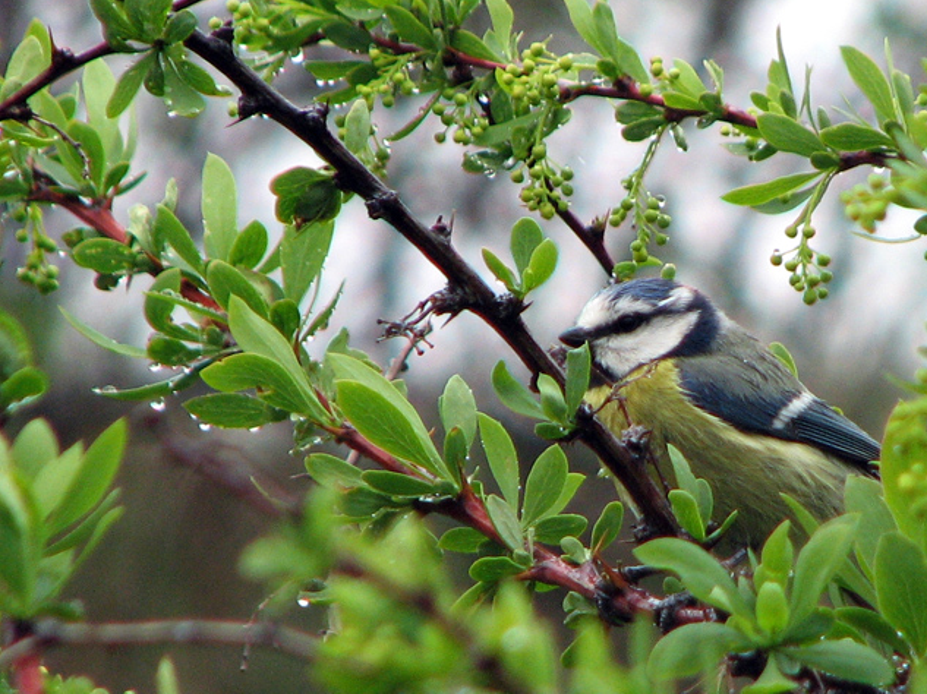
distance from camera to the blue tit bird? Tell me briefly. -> The blue tit bird appears at a camera distance of 37.1 centimeters.
